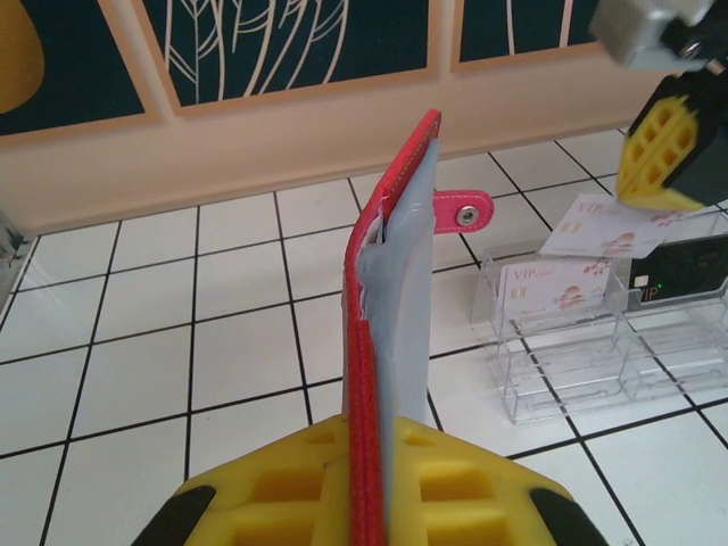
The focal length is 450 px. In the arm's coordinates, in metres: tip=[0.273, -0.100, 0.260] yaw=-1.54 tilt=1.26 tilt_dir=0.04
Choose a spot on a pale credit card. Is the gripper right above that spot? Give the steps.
Pale credit card: at (603, 234)
Spot straight below the gripper: (368, 439)
Error right in the image: about 0.154 m
Error up in the image: about 0.189 m
Image right, in the arm's axes = (cos(yaw), sin(yaw)) = (cos(-1.54), sin(-1.54)) = (0.031, -1.000)
Image up, in the arm's axes = (-sin(yaw), cos(yaw)) = (1.000, 0.031)
Move = error right * image right + error up * image up = 0.154 * (0.031, -1.000) + 0.189 * (1.000, 0.031) = (0.194, -0.148) m
Goal = tip + move = (0.273, -0.100) + (0.194, -0.148) = (0.467, -0.248) m
Distance to move = sqrt(0.194^2 + (-0.148)^2) = 0.244 m
Lined up (within 0.02 m)? 0.244 >= 0.02, so no
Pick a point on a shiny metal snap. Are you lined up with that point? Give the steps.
Shiny metal snap: at (464, 212)
Spot straight below the gripper: (368, 439)
Error right in the image: about 0.037 m
Error up in the image: about 0.095 m
Image right, in the arm's axes = (cos(yaw), sin(yaw)) = (cos(-1.54), sin(-1.54)) = (0.031, -1.000)
Image up, in the arm's axes = (-sin(yaw), cos(yaw)) = (1.000, 0.031)
Move = error right * image right + error up * image up = 0.037 * (0.031, -1.000) + 0.095 * (1.000, 0.031) = (0.096, -0.034) m
Goal = tip + move = (0.273, -0.100) + (0.096, -0.034) = (0.369, -0.134) m
Distance to move = sqrt(0.096^2 + (-0.034)^2) = 0.102 m
Lined up (within 0.02 m)? 0.102 >= 0.02, so no
